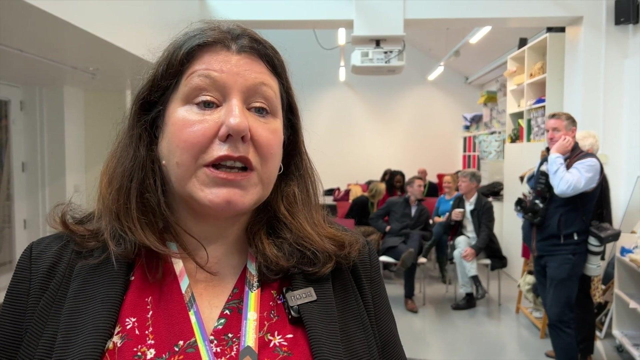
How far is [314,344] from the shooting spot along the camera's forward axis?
82cm

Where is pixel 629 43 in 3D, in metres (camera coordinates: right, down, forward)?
(2.56, -1.13, 3.37)

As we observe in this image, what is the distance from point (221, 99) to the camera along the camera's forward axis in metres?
0.84

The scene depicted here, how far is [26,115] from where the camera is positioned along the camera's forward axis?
3545 millimetres

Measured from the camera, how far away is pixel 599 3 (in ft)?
11.4

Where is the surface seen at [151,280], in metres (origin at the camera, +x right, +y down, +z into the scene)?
(-0.36, 0.21, 0.86)

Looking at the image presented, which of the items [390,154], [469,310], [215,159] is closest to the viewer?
[215,159]

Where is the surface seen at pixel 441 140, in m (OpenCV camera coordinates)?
(2.67, -0.87, 8.95)

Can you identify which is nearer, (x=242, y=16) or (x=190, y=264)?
(x=190, y=264)

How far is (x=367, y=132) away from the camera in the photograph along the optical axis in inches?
352

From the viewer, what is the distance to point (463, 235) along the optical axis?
407cm

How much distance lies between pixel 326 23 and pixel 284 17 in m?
0.41

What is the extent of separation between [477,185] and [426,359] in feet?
5.80

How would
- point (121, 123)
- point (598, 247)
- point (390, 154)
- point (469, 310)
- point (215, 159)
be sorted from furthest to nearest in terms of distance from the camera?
1. point (390, 154)
2. point (469, 310)
3. point (598, 247)
4. point (121, 123)
5. point (215, 159)

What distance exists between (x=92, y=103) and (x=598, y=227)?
14.4 ft

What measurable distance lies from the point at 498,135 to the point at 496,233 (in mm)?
1568

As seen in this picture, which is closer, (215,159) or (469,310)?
(215,159)

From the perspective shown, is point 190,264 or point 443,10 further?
point 443,10

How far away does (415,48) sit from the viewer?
8836 millimetres

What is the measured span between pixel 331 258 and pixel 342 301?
10 cm

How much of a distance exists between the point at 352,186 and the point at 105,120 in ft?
11.6

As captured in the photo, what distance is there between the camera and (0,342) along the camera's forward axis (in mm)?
823

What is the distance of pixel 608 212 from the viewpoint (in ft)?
8.10
